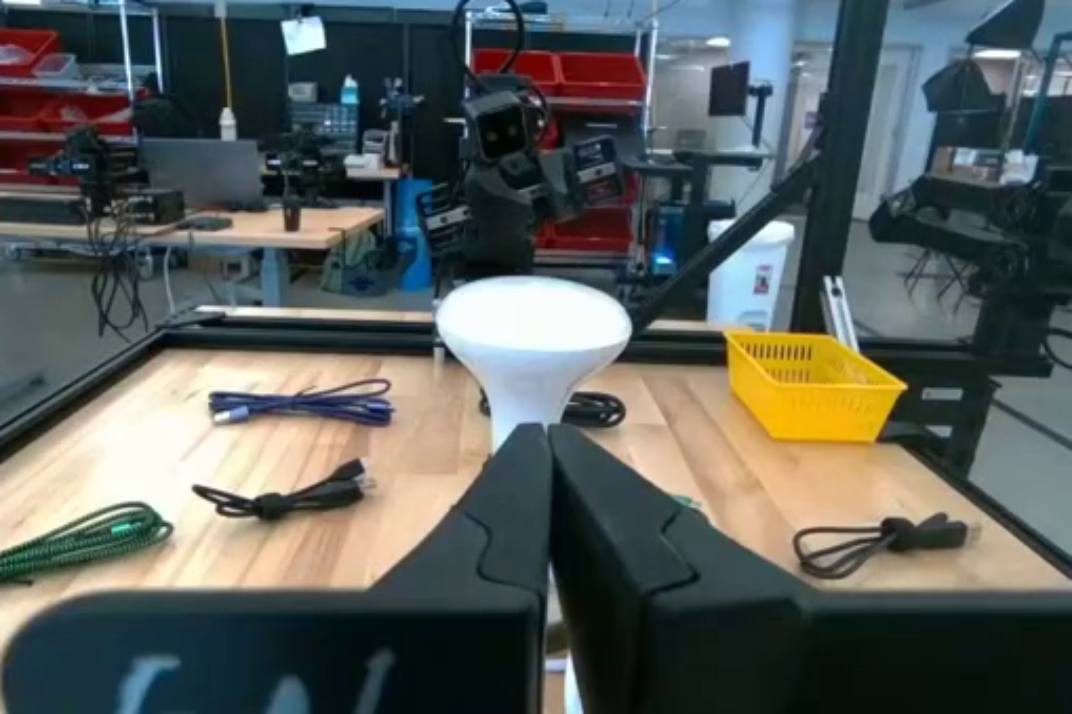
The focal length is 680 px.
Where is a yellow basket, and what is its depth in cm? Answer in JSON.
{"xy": [816, 394], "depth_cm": 56.5}
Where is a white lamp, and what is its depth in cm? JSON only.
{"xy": [536, 331], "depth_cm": 30.7}
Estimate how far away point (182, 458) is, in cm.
52.3
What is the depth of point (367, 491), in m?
0.487
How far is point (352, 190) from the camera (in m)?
3.925
